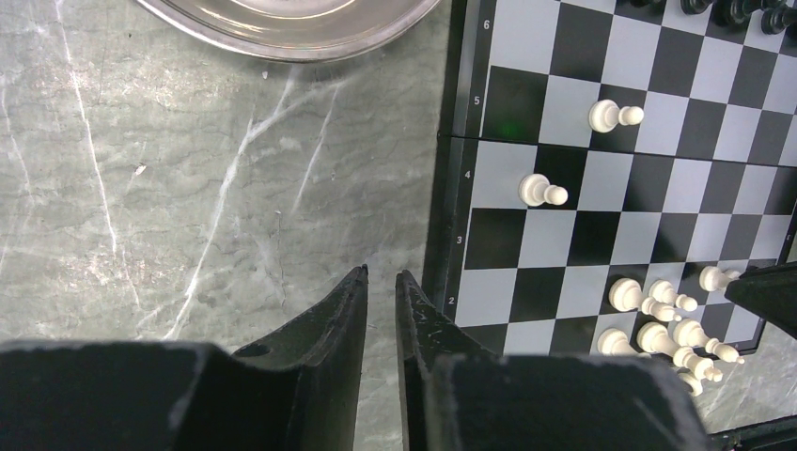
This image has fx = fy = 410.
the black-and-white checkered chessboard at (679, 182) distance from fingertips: 196 mm
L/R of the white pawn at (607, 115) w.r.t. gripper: Right
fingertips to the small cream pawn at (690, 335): 235 mm
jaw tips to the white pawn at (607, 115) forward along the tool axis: 88 mm
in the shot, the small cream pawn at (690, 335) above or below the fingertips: Below
